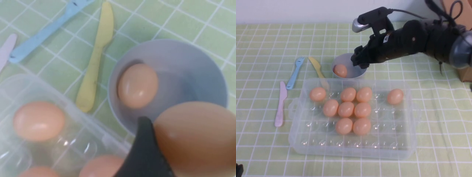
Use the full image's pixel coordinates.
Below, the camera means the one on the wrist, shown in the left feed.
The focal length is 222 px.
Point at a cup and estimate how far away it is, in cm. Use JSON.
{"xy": [191, 73], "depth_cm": 26.5}
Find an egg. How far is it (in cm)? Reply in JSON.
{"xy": [195, 137], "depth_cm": 10.1}
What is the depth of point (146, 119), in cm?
10.9
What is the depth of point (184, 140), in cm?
10.2
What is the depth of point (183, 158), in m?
0.10
